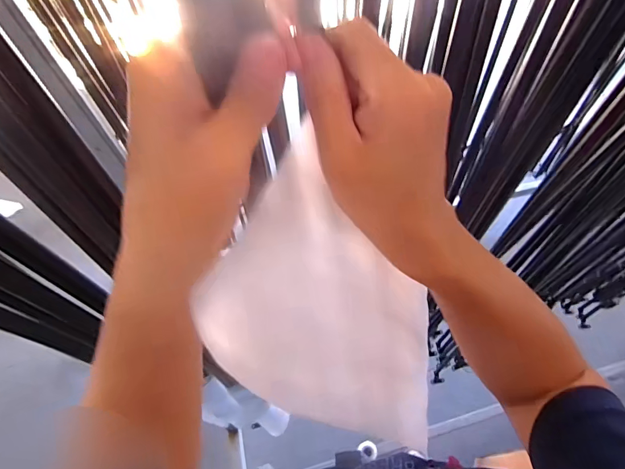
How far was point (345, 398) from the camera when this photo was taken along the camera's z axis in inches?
9.01

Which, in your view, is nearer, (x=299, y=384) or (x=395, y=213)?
(x=395, y=213)

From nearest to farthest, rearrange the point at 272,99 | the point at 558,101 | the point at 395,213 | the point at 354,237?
the point at 272,99 → the point at 395,213 → the point at 354,237 → the point at 558,101

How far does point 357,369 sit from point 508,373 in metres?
0.12

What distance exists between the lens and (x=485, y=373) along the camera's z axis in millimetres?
284

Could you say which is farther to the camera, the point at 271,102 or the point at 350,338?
the point at 350,338

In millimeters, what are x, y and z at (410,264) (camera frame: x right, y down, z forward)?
(52, 16, 204)

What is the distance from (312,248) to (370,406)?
4.90 inches

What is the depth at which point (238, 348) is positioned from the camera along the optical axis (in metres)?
0.19

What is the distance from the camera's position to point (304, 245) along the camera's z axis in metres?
0.19

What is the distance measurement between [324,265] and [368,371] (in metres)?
0.09

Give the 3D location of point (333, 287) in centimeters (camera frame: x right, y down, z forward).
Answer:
(1.1, 2.6, 20.1)

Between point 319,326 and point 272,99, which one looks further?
point 319,326

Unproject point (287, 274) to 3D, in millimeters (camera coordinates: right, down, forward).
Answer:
(-11, 18, 184)

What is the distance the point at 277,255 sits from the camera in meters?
0.18

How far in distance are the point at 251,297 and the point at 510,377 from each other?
206mm

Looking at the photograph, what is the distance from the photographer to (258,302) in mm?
182

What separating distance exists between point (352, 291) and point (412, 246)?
4.1 centimetres

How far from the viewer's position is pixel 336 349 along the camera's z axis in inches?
8.54

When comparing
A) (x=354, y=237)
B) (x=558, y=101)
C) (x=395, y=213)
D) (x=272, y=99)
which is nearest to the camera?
(x=272, y=99)

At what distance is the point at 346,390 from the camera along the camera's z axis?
22.8 cm

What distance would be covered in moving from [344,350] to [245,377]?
55mm

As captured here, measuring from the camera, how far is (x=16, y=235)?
31.1 cm
